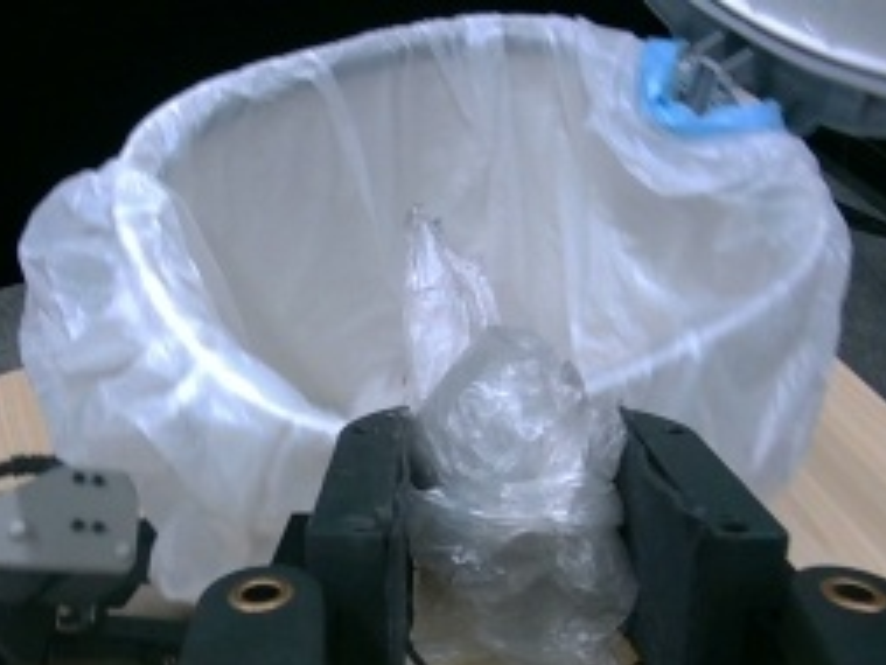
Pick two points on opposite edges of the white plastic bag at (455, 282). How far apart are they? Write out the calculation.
True size: about 26.0 cm
Edges: (26, 361), (836, 212)
Apparent size = sqrt((836 - 26)^2 + (361 - 212)^2) = 824 px
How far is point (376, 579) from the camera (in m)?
0.073
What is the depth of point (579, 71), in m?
0.297
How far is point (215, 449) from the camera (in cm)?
18.7
